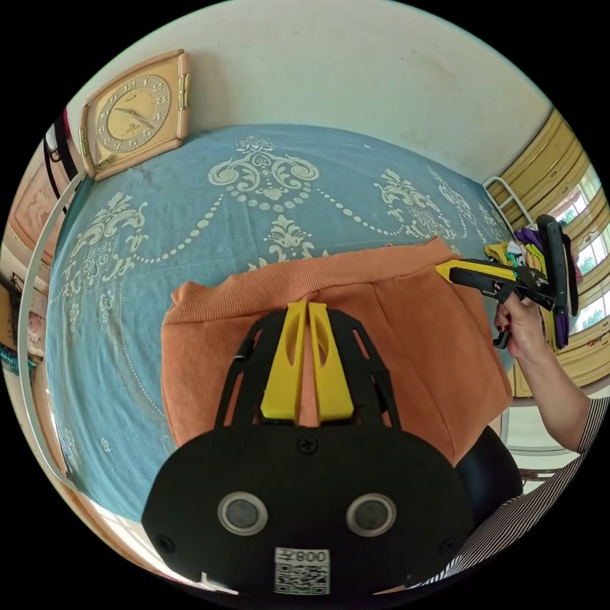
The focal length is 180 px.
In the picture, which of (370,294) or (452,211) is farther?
(452,211)

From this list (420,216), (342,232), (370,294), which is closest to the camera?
(370,294)

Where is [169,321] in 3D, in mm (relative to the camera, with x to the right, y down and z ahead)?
(-159, 13, 170)

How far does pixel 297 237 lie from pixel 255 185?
177mm

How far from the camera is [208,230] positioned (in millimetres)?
278

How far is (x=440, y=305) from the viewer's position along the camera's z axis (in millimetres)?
288

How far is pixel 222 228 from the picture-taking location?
0.285 meters

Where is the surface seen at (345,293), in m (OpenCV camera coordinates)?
(0.053, -0.023, 0.242)

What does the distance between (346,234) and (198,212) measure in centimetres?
30.4

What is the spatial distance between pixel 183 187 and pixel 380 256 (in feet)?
1.509

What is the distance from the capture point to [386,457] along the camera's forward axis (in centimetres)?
4.2

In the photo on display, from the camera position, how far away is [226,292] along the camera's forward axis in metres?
0.207

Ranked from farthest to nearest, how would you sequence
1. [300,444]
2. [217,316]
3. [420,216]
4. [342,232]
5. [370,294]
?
[420,216], [342,232], [370,294], [217,316], [300,444]

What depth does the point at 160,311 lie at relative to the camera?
22.2cm

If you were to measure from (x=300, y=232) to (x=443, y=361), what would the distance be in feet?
1.131

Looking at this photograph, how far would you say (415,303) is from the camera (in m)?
0.279

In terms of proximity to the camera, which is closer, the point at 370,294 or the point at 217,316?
the point at 217,316

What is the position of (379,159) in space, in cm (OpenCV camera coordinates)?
(26.6, -55.9, 48.7)

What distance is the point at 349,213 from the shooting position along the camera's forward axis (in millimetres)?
355

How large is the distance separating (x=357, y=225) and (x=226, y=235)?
10.41 inches

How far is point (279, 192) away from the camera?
0.336 metres

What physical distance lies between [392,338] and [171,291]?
13.73 inches
